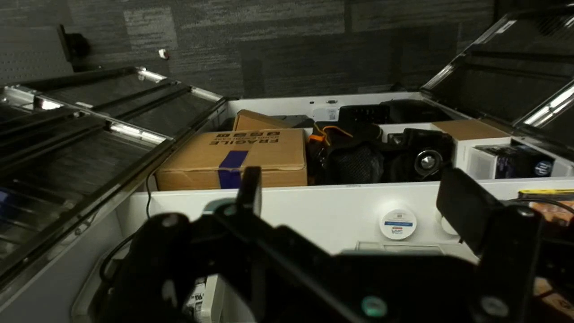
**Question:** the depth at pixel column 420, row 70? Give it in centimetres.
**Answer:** around 159.4 cm

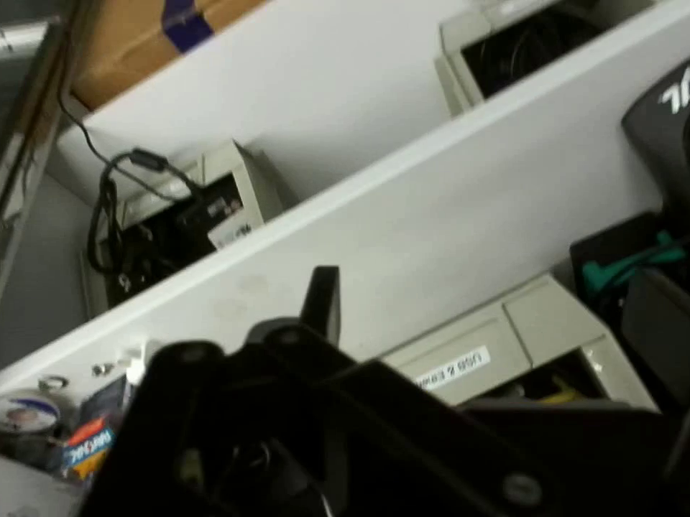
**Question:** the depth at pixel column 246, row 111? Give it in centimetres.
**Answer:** around 65.3 cm

